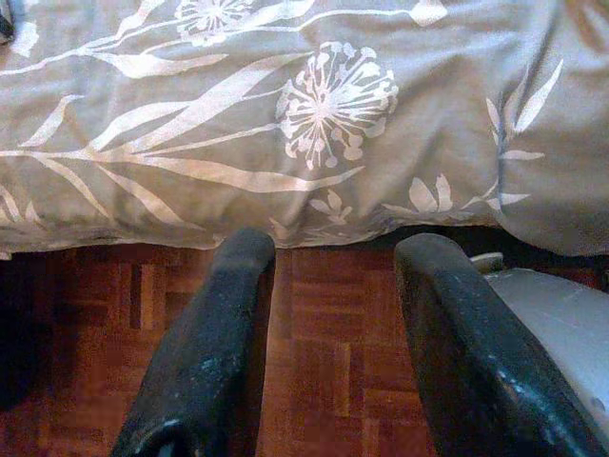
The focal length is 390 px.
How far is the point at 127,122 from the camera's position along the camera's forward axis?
0.274 meters

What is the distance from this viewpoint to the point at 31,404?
851 millimetres

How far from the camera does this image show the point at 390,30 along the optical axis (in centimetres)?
23.3

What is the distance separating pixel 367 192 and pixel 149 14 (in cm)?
19.8

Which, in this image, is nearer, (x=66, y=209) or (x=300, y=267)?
(x=66, y=209)

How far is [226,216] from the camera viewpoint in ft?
0.947

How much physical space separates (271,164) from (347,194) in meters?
0.055

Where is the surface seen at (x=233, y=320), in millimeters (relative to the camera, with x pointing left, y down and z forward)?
(11, 15, 62)

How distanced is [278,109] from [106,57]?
13.5 cm

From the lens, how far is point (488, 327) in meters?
0.062

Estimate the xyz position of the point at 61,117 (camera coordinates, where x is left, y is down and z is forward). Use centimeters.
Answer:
(18.1, -8.2, 28.4)

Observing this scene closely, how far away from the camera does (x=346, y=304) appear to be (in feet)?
2.266

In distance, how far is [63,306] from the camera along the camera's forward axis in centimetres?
84.6

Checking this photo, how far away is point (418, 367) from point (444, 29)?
21.3 cm

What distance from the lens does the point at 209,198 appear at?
0.280 m

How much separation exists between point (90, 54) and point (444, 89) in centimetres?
24.8

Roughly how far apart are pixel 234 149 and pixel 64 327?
804 millimetres

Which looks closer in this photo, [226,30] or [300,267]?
[226,30]

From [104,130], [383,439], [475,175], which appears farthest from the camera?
[383,439]

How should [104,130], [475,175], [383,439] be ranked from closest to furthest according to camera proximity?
[475,175]
[104,130]
[383,439]

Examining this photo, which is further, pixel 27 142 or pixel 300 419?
pixel 300 419

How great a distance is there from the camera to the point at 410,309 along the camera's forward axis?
0.092 m

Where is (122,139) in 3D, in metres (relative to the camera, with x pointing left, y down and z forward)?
(0.131, -0.064, 0.276)
